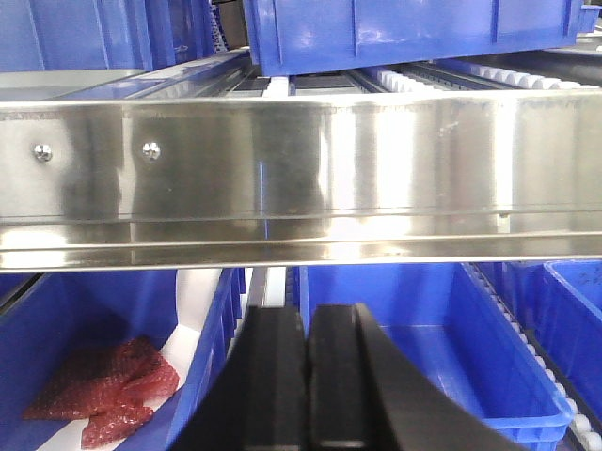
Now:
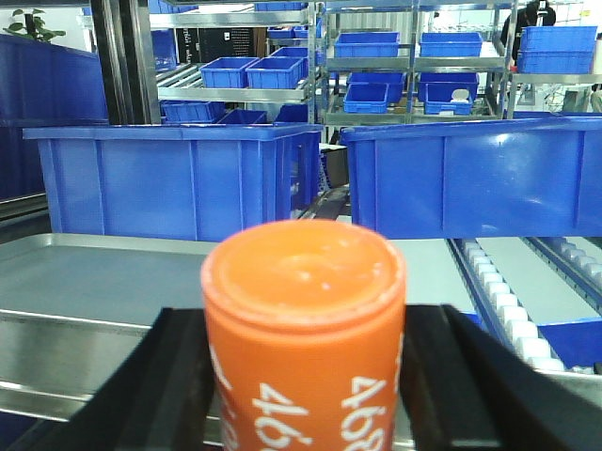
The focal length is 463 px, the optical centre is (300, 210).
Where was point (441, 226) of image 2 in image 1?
[354, 52]
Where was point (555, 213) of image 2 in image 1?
[474, 27]
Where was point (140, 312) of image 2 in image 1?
out of view
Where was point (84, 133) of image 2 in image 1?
out of view
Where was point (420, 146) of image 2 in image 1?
out of view
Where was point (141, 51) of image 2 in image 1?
out of view
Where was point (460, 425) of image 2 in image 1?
on the gripper
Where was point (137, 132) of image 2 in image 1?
out of view
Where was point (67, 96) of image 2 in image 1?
out of view
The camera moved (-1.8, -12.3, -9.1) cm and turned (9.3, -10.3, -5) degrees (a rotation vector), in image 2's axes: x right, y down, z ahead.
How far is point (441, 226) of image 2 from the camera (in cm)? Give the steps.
Same point in image 1: (354, 52)
Lens distortion: small
With the camera's turn undone = (354, 52) rotated by (-9.3, 10.3, 5) degrees = (448, 137)
Parallax in y = 137 - 226 = -89 px
Pixels from centre = 137 - 210 = -73 px
Depth = (focal length * move down - pixels from centre * move ahead) / parallax = (463 * (-12.3) - (-73) * (-9.1)) / (-89) = (-5694.9 - 664.3) / (-89) = -6359.2 / (-89) = 71.5 cm
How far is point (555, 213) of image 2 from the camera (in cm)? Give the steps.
Same point in image 1: (474, 27)
Lens distortion: small
With the camera's turn undone = (474, 27) rotated by (-9.3, 10.3, 5) degrees = (579, 117)
Parallax in y = 117 - 213 = -96 px
Pixels from centre = 117 - 210 = -93 px
Depth = (focal length * move down - pixels from centre * move ahead) / parallax = (463 * (-12.3) - (-93) * (-9.1)) / (-96) = (-5694.9 - 846.3) / (-96) = -6541.2 / (-96) = 68.1 cm
